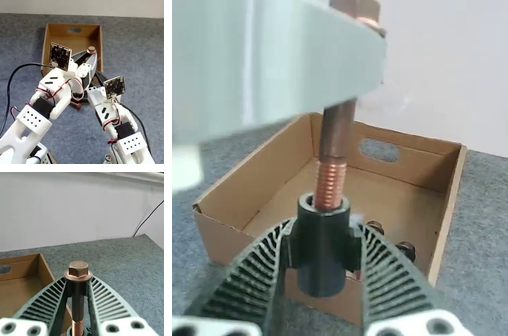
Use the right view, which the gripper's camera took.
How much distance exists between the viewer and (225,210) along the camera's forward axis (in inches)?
11.03

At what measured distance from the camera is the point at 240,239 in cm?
25.0

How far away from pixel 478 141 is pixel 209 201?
33.8 cm

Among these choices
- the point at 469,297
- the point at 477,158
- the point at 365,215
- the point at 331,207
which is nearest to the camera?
the point at 331,207

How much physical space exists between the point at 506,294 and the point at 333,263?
0.709 feet

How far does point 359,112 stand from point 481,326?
33.2 centimetres

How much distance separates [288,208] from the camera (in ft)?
1.111

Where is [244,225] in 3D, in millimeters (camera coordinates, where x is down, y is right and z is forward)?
(56, -93, 315)

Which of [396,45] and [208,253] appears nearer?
[208,253]

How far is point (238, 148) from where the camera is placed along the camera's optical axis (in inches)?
17.58

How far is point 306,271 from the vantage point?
0.115 metres

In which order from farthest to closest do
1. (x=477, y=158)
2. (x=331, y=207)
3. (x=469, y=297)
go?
(x=477, y=158)
(x=469, y=297)
(x=331, y=207)

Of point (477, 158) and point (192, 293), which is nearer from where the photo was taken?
point (192, 293)

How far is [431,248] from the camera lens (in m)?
0.298

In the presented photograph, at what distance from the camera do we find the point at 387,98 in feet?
1.472

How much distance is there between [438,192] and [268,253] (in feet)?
0.976

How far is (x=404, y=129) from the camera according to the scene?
46.3cm

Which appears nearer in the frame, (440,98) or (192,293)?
(192,293)

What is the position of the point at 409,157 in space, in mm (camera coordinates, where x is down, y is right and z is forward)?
(-13, 81, 362)

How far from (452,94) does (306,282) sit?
13.90 inches

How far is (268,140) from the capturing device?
31.8cm

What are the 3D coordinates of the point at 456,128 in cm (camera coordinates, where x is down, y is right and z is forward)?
(-5.4, 16.0, 42.4)

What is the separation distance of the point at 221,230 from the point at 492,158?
1.163ft
